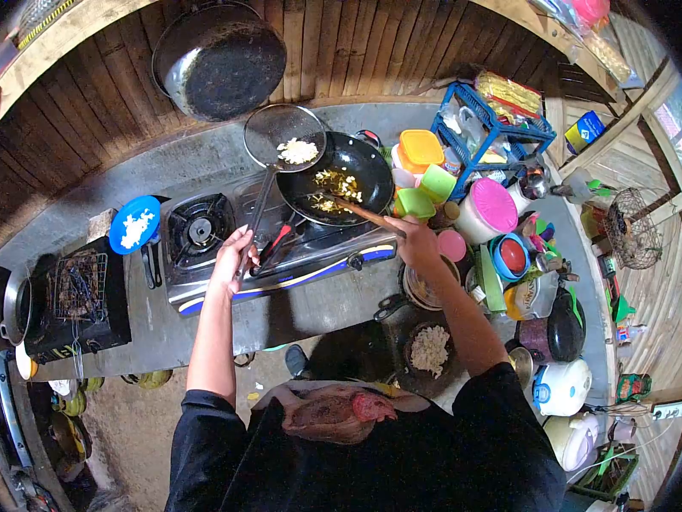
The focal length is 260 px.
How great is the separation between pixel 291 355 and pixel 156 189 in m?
1.04

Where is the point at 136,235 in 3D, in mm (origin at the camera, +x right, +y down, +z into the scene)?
(-669, -76, 668)

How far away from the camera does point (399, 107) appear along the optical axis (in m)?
0.77

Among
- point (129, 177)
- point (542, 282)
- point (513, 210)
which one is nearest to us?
point (129, 177)

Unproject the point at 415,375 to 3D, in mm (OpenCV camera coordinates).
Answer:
(237, 367, 732)

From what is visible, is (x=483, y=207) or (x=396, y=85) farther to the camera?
(x=483, y=207)

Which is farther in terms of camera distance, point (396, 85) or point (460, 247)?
point (460, 247)

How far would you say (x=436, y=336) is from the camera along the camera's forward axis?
2.517 ft

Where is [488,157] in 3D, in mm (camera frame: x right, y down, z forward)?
(526, -351, 778)

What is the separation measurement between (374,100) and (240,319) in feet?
2.62

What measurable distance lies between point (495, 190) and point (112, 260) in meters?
1.41

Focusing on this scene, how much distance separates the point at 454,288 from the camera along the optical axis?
42.5cm

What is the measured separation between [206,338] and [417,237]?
413 millimetres

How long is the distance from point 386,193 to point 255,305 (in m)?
0.50

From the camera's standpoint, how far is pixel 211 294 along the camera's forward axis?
40.7 cm

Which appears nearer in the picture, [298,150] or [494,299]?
[298,150]

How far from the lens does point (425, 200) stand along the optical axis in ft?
2.58

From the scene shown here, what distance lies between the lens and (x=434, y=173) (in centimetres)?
81.2

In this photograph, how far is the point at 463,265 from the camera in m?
0.86

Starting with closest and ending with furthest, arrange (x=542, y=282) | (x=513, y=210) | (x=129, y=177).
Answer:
(x=129, y=177)
(x=542, y=282)
(x=513, y=210)

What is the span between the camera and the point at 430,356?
752 mm

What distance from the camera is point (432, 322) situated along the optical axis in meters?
0.78

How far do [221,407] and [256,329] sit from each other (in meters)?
0.42
